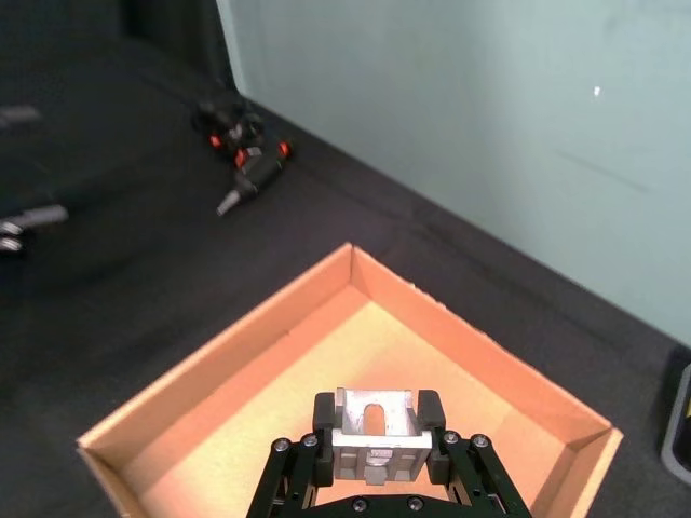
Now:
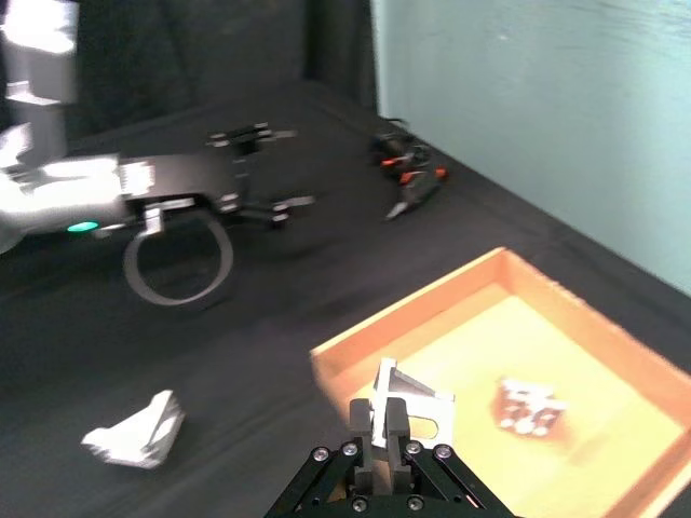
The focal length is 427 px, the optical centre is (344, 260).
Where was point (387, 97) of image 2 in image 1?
[240, 61]
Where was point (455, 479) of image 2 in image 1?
on the gripper
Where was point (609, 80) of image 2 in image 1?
[466, 33]
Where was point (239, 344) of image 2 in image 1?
out of view
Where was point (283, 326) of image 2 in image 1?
[58, 392]
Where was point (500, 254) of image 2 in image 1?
[348, 253]
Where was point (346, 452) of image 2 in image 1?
on the gripper
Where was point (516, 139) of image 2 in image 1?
[381, 102]
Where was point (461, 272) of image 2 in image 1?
[299, 285]
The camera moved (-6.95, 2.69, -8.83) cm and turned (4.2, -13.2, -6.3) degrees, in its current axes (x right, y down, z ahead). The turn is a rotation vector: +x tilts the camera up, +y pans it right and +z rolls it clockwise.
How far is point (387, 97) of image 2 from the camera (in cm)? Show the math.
Same point in image 1: (240, 61)
Lens distortion: small
With the camera's turn undone = (240, 61) rotated by (-4.2, 13.2, 6.3) degrees = (361, 98)
Parallax in x = 361 - 387 = -26 px
Pixels from centre = 361 - 344 = 17 px
Depth = (focal length · move right - pixels from centre · move ahead) / parallax = (427 · (-6.95) - 17 · (-8.83)) / (-26) = (-2967.65 - (-150.11)) / (-26) = -2817.54 / (-26) = 108.4 cm
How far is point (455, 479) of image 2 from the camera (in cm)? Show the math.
Same point in image 1: it moves with the camera, so can't triangulate
Depth ≈ 12.6 cm
